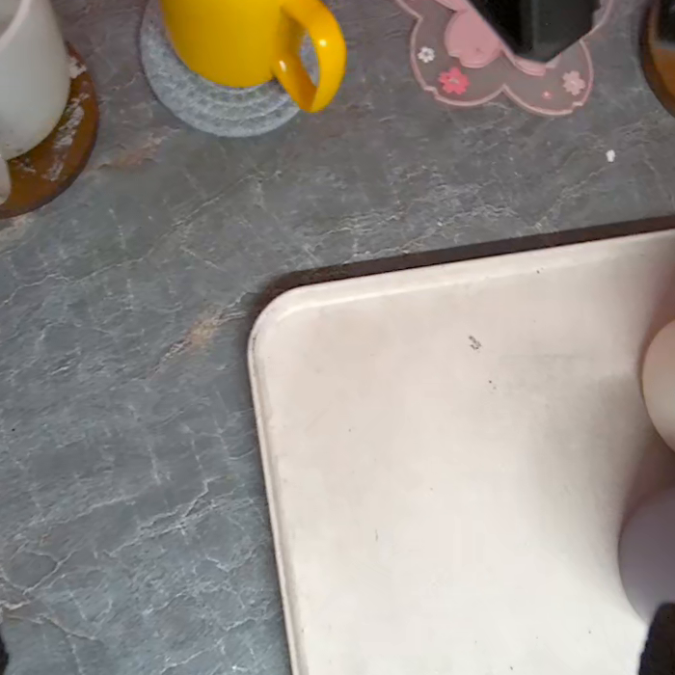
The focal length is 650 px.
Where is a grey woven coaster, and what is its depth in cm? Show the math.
Position in the image: (224, 112)
Edge pixels: (139, 38), (270, 130)
Size in the image = sqrt((270 - 139)**2 + (130 - 38)**2) = 160 px
Real size ~ 9.0 cm
Depth = focal length * real size / size in the image = 650 * 9.0 / 160 = 36.6 cm
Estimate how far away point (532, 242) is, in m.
0.39
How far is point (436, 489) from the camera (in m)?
0.35
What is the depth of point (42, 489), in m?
0.32
